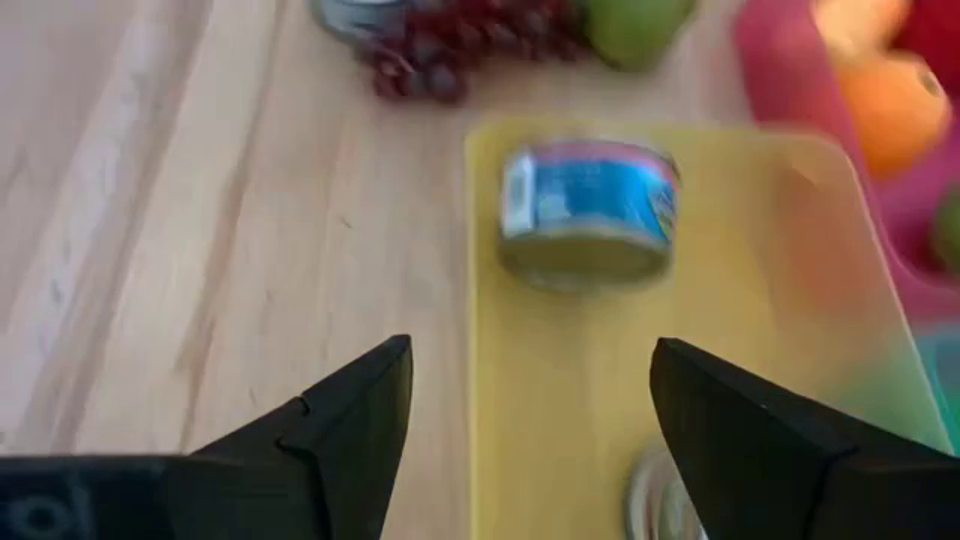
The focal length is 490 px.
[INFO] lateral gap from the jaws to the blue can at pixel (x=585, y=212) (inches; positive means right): 1.2
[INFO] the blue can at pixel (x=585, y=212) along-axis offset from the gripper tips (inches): 3.6
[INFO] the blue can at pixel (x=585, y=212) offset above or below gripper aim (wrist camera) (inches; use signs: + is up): 0.4
